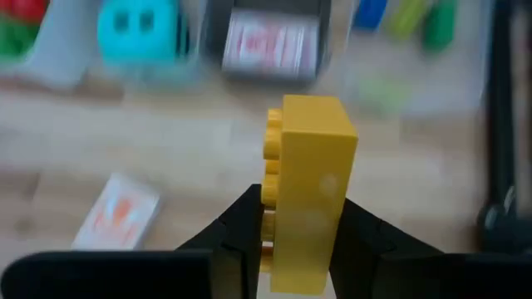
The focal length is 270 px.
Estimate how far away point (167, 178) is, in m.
0.339
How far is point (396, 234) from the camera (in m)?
0.066
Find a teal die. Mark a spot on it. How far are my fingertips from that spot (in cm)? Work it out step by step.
Where the fingertips would meet: pixel (292, 196), depth ≈ 10.9 cm
Teal die: pixel (137, 22), depth ≈ 28.0 cm
Ahead = object depth - fingertip depth = 28.0 - 10.9 = 17.1 cm
Right of the fingertips ≈ -14.5 cm
Down from the fingertips ≈ -15.4 cm
Straight-line distance = √(ahead² + right² + down²) = √(17.1² + (-14.5)² + (-15.4)²) = 27.2 cm
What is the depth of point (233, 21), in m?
0.321
